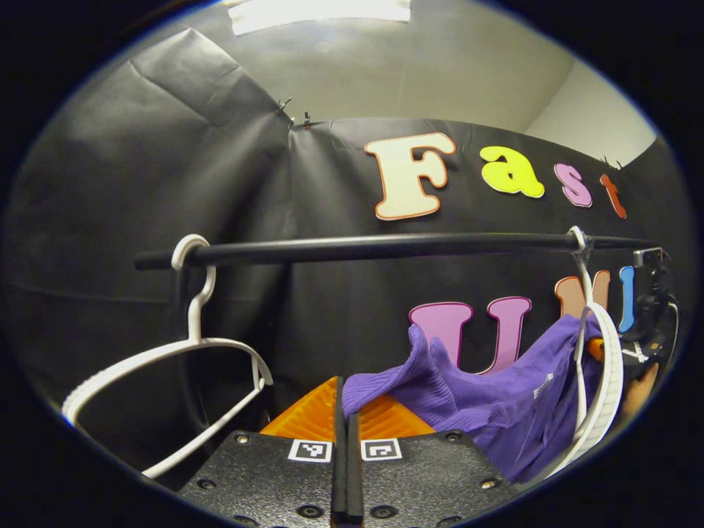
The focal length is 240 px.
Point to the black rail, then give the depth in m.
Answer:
(377, 248), 0.139 m

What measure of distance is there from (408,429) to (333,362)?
1.293 feet

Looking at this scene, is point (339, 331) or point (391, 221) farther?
point (391, 221)

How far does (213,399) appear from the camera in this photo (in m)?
0.26

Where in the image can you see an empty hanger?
[171,367]

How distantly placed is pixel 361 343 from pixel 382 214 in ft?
1.13

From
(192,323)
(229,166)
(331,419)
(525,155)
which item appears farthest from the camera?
(525,155)

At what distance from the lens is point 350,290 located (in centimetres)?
49.4

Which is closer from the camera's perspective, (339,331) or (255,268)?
(255,268)

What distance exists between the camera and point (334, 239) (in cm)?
14.0

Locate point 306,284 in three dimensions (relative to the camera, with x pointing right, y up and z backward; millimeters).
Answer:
(-96, -50, -484)

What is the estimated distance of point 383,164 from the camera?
1.935 ft

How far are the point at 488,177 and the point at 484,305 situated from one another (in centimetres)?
40.0

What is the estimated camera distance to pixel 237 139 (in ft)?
1.25

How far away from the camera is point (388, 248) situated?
5.50 inches

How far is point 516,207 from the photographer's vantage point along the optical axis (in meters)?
0.51

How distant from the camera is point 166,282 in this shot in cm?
22.5

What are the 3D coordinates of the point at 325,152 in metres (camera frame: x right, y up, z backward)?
(-0.080, 0.387, -0.642)

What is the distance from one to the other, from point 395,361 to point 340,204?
440 mm
